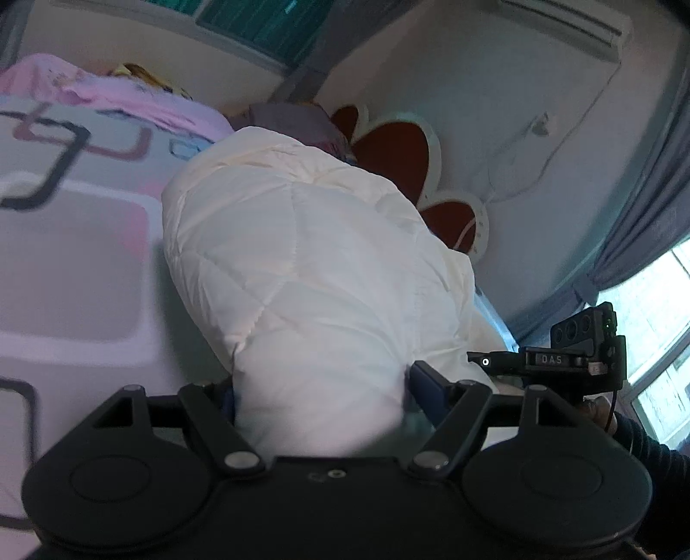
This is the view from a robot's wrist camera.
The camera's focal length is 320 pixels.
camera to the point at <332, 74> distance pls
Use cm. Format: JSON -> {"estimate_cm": 173.0}
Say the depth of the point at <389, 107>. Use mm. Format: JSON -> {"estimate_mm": 1725}
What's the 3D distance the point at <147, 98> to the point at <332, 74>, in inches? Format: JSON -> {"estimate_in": 61.3}
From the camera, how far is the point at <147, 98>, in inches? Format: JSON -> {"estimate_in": 22.2}
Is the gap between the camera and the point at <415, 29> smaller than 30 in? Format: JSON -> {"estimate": false}
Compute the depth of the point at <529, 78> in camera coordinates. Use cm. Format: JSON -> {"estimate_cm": 112.6}
